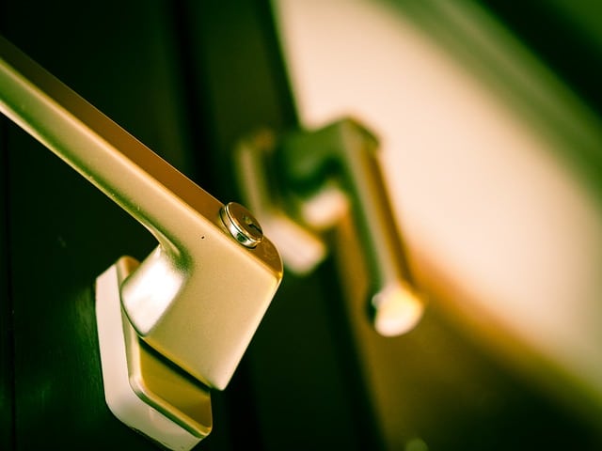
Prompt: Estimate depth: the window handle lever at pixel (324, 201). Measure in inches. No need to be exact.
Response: 18 in

